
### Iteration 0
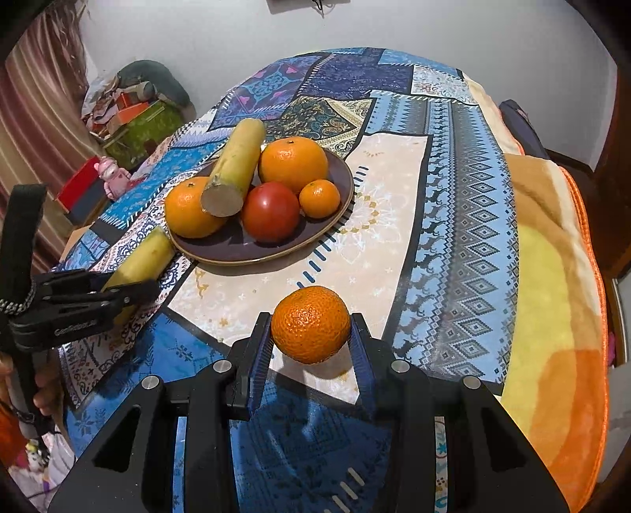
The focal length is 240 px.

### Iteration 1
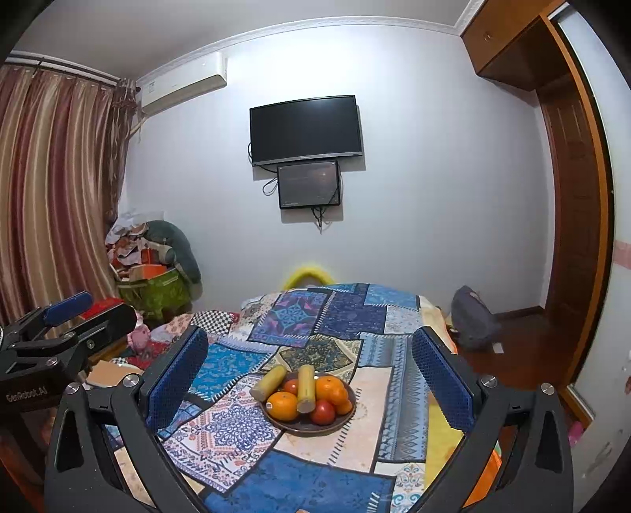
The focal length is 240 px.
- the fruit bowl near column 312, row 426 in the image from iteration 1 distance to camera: 37.3 cm
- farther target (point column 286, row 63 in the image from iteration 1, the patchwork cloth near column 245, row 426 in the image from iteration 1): point column 286, row 63 in the image from iteration 1
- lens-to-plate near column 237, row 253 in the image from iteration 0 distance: 19.3 cm
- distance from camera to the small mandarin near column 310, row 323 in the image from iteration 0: 9.9 cm
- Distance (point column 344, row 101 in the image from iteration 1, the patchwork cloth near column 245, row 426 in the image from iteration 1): 167.9 cm
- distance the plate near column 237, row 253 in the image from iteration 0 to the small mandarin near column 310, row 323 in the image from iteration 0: 11.6 cm
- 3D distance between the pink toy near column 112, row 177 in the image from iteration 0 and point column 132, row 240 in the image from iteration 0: 80.3 cm
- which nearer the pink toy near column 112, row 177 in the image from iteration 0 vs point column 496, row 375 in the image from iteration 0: point column 496, row 375 in the image from iteration 0
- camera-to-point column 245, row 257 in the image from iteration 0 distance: 18.5 cm
